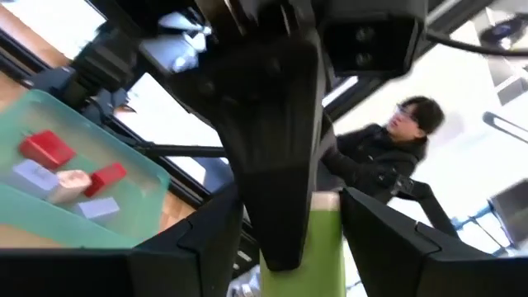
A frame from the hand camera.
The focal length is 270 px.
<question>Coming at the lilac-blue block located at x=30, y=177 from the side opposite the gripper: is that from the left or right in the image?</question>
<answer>left</answer>
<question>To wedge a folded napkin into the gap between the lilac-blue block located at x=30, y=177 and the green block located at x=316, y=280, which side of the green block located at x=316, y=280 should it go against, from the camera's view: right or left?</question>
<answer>left</answer>
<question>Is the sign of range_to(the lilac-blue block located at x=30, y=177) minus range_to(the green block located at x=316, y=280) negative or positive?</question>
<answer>positive</answer>
